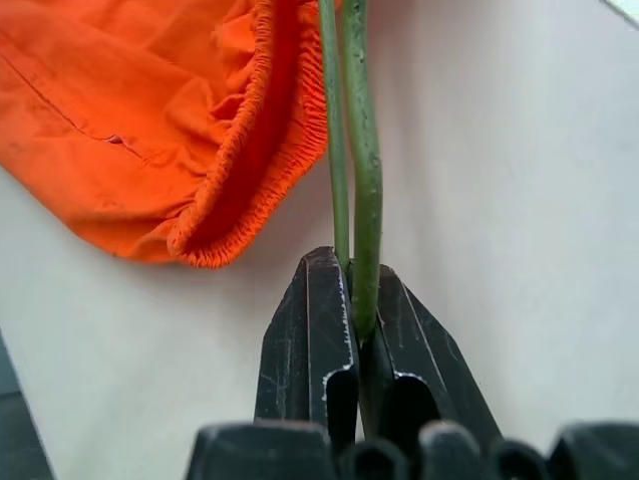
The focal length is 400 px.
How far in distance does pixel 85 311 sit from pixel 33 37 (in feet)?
0.48

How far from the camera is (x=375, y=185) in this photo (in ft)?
0.20

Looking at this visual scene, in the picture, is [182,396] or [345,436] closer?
[345,436]

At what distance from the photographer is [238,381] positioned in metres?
0.16

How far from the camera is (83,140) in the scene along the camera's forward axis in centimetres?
17.4

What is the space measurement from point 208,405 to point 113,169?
0.11 m

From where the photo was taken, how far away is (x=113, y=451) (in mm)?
151

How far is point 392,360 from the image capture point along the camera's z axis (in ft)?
0.20

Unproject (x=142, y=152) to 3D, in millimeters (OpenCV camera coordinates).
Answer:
(-76, -38, 169)

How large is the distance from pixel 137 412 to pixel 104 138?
11.8cm

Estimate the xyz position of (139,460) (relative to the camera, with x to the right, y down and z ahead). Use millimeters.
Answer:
(-70, 85, 151)

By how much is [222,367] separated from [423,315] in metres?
0.12

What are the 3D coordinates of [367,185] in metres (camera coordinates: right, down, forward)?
(0.007, -0.008, 0.062)

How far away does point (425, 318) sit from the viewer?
68 mm

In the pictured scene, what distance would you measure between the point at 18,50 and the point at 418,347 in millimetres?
246

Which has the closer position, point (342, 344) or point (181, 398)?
point (342, 344)

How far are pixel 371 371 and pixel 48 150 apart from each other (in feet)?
0.59

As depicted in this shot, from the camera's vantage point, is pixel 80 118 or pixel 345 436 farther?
pixel 80 118

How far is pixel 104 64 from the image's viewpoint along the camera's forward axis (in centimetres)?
18.8

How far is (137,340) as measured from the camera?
0.17 metres

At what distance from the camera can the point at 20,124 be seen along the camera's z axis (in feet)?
0.60
